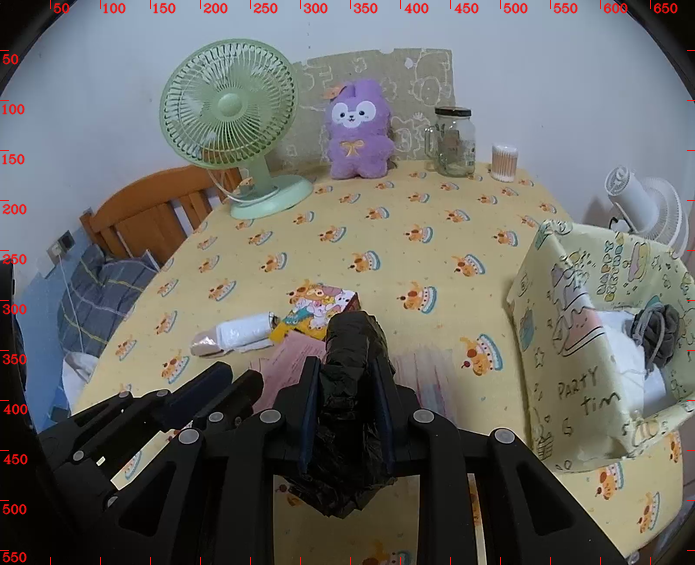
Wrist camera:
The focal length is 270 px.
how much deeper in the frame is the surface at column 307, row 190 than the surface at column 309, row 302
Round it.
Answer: Measured from the camera, the surface at column 307, row 190 sits behind the surface at column 309, row 302 by 25 centimeters.
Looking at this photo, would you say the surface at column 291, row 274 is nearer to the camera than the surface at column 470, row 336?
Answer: no
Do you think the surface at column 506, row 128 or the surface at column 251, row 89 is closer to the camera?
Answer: Between the surface at column 506, row 128 and the surface at column 251, row 89, the lens is nearest to the surface at column 251, row 89.
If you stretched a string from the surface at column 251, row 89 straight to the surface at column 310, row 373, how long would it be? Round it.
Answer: The actual distance between the surface at column 251, row 89 and the surface at column 310, row 373 is close to 39 centimeters.
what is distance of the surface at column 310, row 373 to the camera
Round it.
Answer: Relative to the camera, the surface at column 310, row 373 sits at a depth of 10 centimeters.
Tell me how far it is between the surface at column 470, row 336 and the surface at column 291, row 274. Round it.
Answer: The vector from the surface at column 470, row 336 to the surface at column 291, row 274 has a length of 21 centimeters.
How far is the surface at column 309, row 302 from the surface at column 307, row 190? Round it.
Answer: Measured in 3D, the distance from the surface at column 309, row 302 to the surface at column 307, row 190 is 33 centimeters.
